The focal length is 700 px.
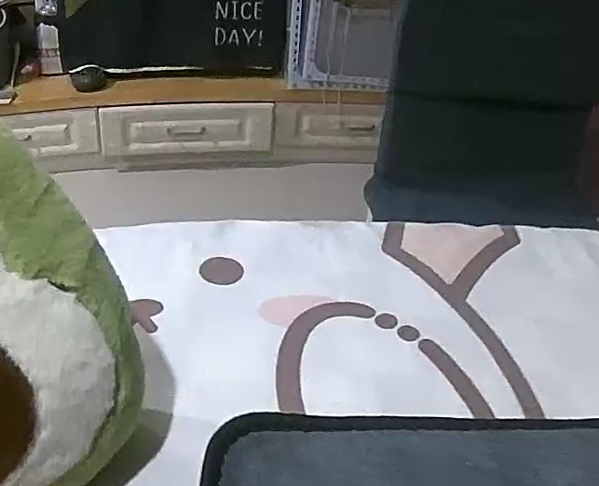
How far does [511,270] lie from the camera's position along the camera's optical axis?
411 millimetres

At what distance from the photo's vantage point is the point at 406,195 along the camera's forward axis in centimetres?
111.7

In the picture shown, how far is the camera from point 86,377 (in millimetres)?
231

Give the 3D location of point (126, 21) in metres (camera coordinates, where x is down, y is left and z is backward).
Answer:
(-0.627, 0.460, -1.814)

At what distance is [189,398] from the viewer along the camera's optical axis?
1.001 feet

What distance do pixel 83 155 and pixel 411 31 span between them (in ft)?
3.97

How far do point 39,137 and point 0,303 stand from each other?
70.13 inches

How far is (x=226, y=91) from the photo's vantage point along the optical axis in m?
1.91

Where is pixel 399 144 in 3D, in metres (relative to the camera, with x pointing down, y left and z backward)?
(-0.159, -0.155, -1.090)

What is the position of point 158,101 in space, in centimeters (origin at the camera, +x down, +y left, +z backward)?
(-39.5, 37.4, -185.1)

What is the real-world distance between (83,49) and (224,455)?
1.79 meters

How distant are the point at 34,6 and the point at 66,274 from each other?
6.310ft

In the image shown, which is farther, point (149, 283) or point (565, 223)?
point (565, 223)

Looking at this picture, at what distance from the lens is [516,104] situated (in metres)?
1.08

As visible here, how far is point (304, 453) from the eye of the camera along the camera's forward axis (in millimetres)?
271

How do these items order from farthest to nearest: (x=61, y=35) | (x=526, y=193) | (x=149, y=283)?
(x=61, y=35)
(x=526, y=193)
(x=149, y=283)

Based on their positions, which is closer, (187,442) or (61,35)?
(187,442)

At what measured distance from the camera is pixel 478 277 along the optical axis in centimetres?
40.1

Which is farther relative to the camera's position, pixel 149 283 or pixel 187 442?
pixel 149 283

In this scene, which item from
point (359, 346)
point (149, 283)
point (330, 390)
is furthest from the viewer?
point (149, 283)

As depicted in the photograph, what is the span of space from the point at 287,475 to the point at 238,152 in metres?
1.77

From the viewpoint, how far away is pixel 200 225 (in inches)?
16.44

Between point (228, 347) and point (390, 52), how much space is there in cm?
167.5
